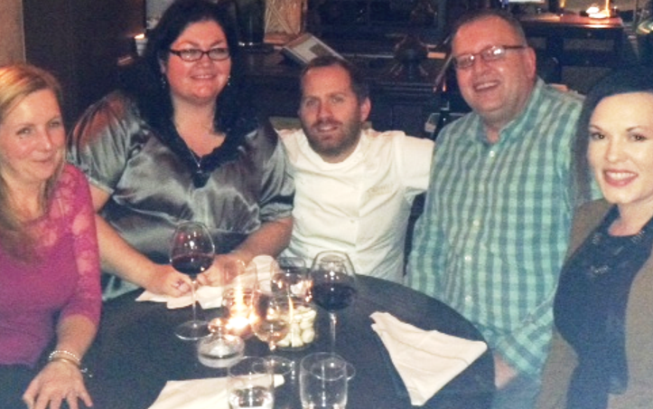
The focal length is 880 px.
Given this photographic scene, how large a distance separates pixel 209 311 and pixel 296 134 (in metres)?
0.81

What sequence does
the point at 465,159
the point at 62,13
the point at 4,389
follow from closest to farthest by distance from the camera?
the point at 4,389, the point at 465,159, the point at 62,13

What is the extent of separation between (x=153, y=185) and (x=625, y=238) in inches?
49.1

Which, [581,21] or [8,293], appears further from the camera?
[581,21]

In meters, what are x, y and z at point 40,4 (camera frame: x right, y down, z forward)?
(-1.06, -0.74, 3.22)

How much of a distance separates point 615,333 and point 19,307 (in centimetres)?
126

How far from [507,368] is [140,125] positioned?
3.69 ft

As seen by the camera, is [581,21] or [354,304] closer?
[354,304]

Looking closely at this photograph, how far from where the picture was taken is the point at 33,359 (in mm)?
1962

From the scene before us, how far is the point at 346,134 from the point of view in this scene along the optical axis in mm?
2388

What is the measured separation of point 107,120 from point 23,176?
1.24 feet

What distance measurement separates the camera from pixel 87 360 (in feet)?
5.58

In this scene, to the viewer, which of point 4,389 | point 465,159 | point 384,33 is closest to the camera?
point 4,389

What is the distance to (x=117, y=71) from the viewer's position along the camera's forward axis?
3.66m

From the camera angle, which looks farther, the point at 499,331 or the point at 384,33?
the point at 384,33

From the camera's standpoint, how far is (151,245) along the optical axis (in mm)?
2339

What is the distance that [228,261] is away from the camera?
1.99m

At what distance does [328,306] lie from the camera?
1718 millimetres

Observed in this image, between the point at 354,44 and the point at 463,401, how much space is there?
3.66m

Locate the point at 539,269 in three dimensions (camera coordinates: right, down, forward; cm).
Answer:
(50, 15, 207)

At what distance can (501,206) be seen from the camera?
6.93 feet

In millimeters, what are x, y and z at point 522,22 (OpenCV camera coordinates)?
(1298, -1205, 5811)

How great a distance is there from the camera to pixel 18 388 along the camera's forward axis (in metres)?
1.86
